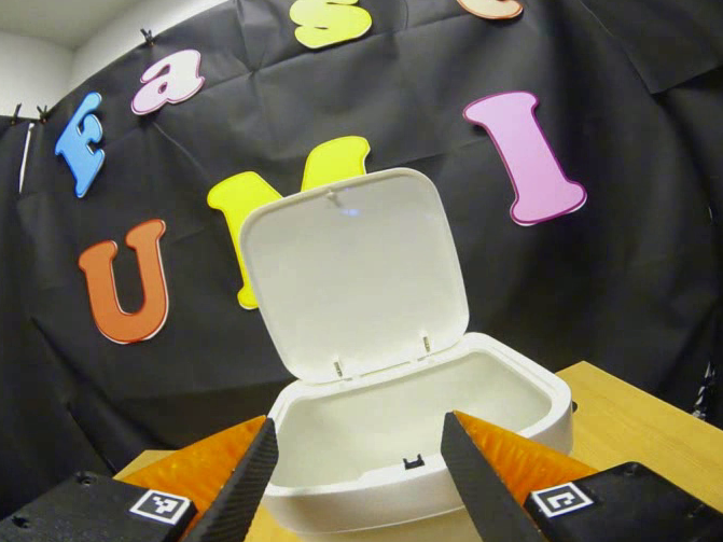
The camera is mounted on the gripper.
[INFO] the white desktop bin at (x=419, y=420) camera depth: 29.3 centimetres
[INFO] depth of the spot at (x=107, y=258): 66.6 centimetres
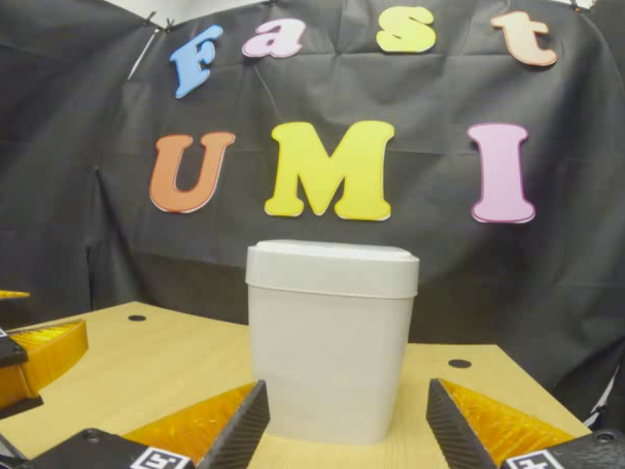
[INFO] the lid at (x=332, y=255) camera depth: 35.1 centimetres
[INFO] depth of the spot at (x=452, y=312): 77.3 centimetres
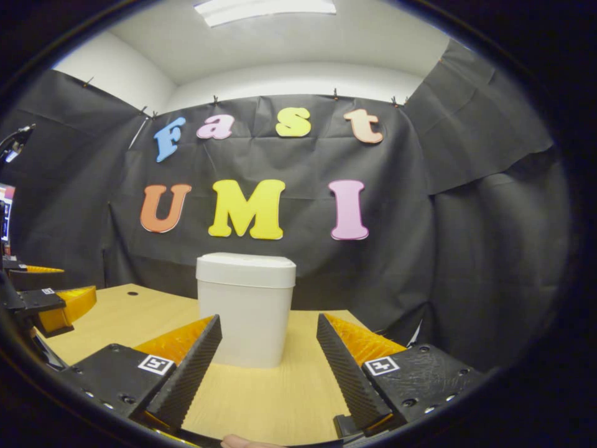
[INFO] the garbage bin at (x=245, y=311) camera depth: 34.2 centimetres
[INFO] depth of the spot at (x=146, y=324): 41.9 centimetres
